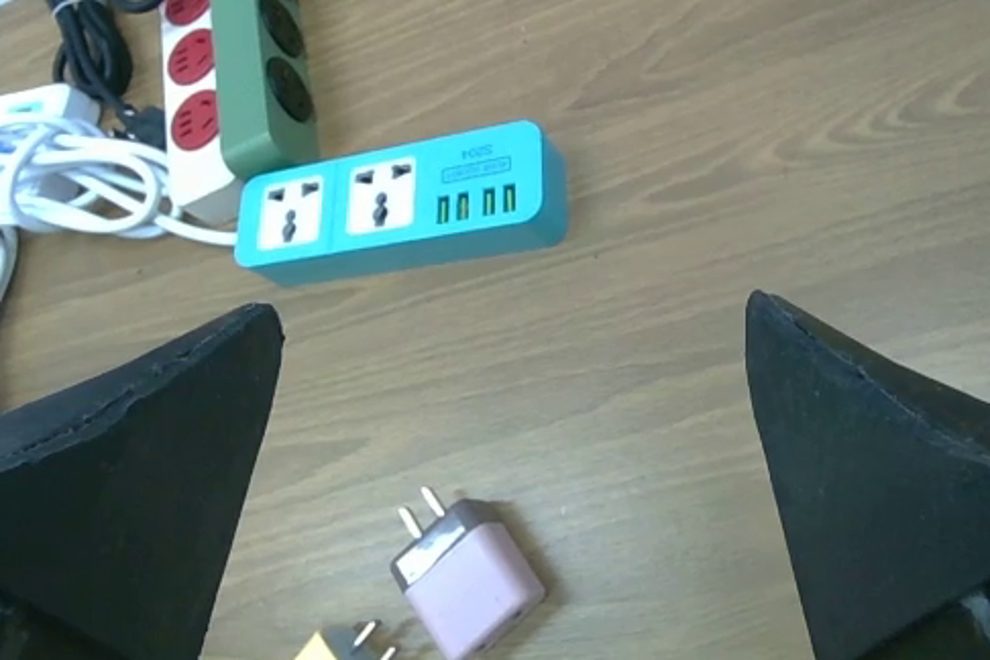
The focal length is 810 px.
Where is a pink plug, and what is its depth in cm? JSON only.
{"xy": [467, 577], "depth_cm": 29.3}
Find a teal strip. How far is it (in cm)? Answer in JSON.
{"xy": [402, 200], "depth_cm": 36.3}
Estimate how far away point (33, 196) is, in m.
0.450
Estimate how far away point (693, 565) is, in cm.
29.2
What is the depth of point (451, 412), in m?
0.349
